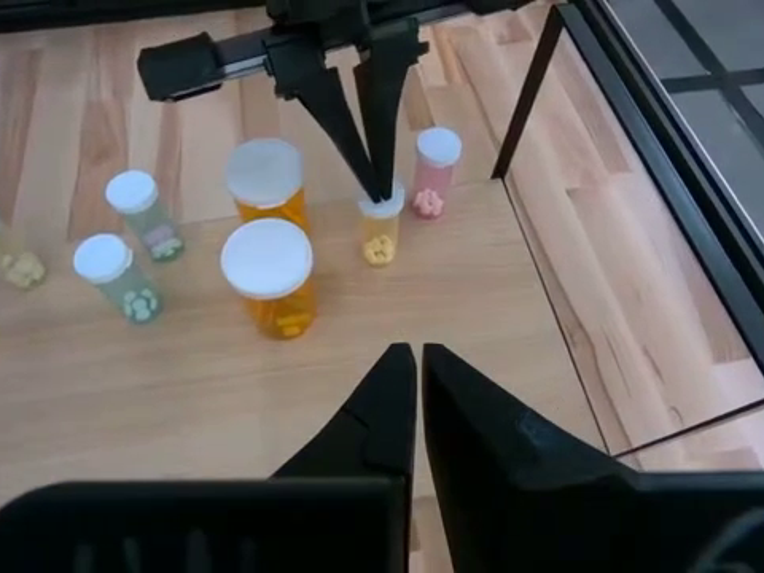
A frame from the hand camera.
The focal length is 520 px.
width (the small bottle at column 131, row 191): 0.022 m.
